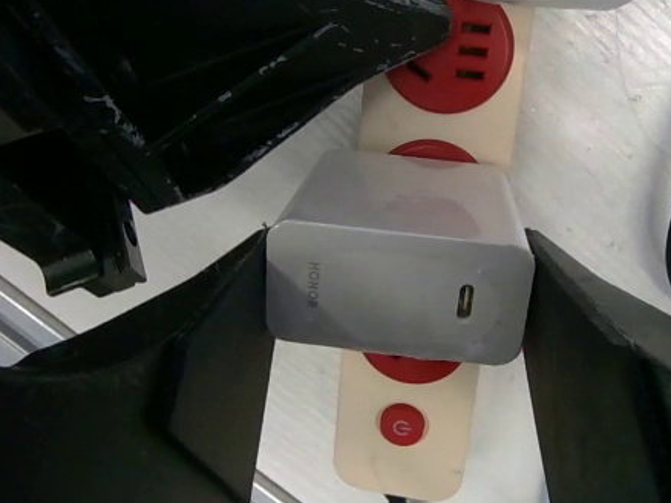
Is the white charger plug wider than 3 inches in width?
nope

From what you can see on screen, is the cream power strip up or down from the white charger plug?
down

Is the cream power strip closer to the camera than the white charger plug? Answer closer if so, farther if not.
farther

